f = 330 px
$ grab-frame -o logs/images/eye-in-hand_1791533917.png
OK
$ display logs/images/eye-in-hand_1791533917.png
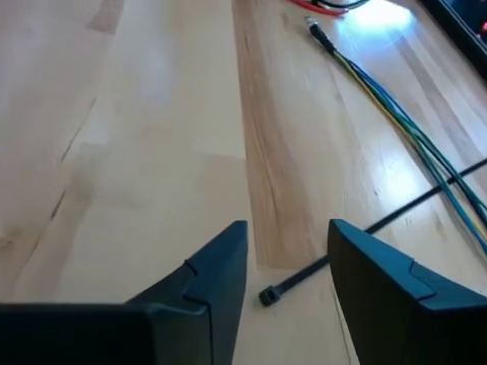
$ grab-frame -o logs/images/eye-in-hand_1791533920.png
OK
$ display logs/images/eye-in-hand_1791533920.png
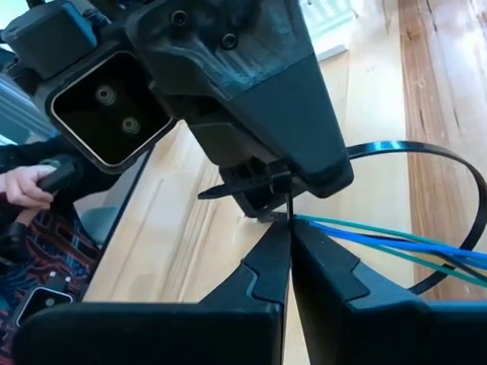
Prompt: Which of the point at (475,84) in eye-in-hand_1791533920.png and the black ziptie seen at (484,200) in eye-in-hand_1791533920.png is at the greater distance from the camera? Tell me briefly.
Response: The point at (475,84) in eye-in-hand_1791533920.png, I'd say.

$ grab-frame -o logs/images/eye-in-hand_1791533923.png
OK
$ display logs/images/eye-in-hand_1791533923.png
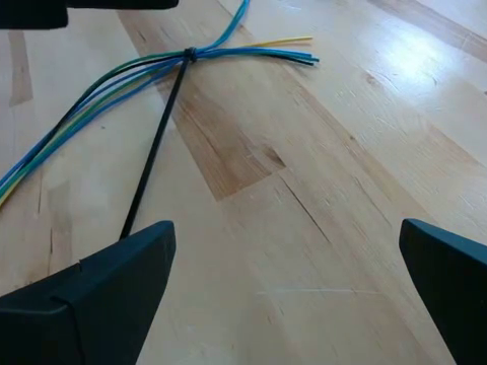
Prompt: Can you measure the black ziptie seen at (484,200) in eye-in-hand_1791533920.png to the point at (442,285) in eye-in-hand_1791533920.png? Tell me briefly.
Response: Looks like 1.9 inches.

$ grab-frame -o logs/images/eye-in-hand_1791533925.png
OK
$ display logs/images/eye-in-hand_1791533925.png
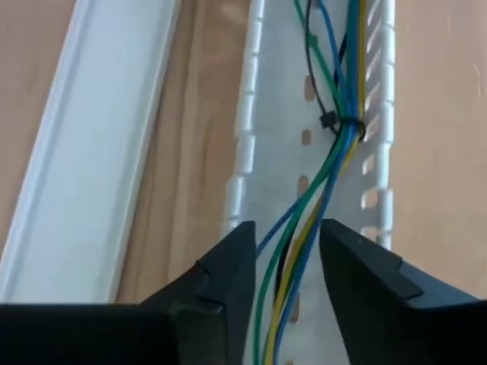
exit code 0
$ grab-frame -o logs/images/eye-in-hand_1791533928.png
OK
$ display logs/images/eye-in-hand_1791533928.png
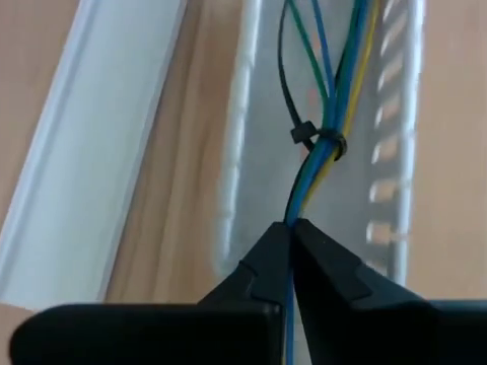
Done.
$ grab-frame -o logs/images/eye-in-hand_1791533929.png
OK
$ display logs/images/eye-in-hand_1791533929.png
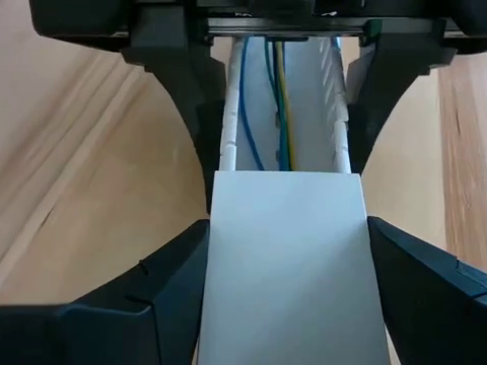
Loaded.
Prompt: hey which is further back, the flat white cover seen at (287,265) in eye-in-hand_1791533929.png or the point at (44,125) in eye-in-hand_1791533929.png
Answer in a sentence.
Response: The point at (44,125) in eye-in-hand_1791533929.png sits farther back.

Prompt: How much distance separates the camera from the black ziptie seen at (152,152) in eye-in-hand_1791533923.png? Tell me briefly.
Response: Around 8.6 inches.

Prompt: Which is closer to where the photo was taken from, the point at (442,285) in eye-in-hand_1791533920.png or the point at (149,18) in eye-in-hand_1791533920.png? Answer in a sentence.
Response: Pretty sure it's the point at (149,18) in eye-in-hand_1791533920.png.

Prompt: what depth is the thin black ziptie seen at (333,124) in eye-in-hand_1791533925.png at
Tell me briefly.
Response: Roughly 5.9 inches from the viewpoint.

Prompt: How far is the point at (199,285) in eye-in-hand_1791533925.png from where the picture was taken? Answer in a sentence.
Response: It's 2.5 inches away.

